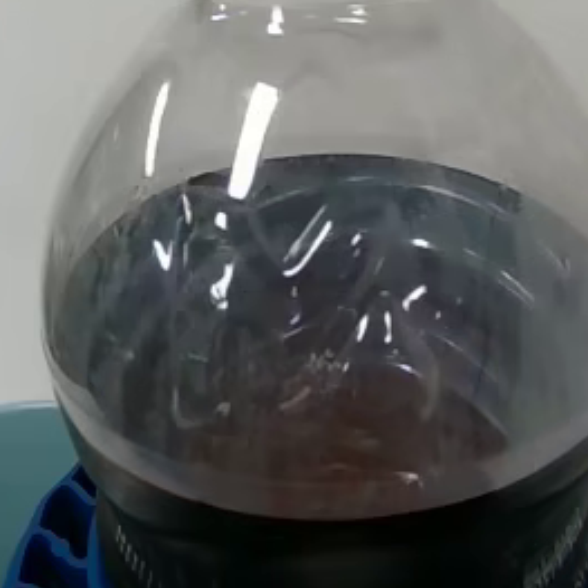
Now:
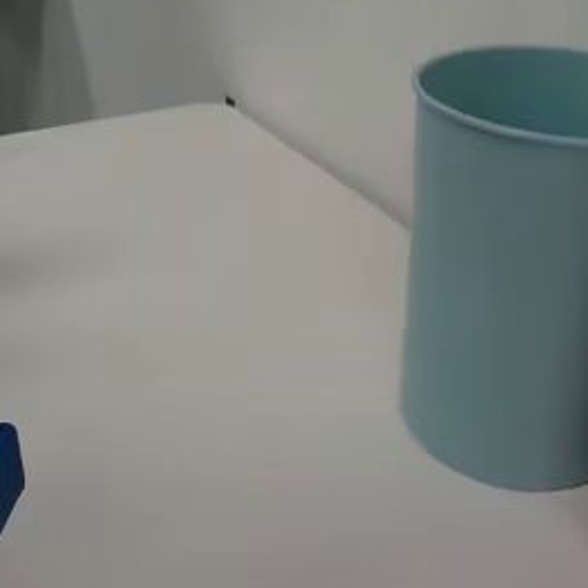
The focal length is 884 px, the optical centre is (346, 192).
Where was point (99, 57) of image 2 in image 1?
out of view
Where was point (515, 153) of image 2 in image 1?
out of view
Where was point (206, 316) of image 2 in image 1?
out of view
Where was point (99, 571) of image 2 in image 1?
out of view
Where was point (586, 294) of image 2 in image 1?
out of view
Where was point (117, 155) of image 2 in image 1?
out of view
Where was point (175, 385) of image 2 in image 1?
out of view
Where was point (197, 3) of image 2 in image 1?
out of view
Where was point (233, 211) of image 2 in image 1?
out of view
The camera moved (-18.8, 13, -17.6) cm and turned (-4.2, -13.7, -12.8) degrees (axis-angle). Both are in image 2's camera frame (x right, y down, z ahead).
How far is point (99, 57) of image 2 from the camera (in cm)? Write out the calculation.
Same point in image 1: out of view, so can't triangulate
Estimated depth ~ 153.2 cm
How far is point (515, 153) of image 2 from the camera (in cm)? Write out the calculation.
Same point in image 1: out of view, so can't triangulate
Estimated depth ~ 42.1 cm
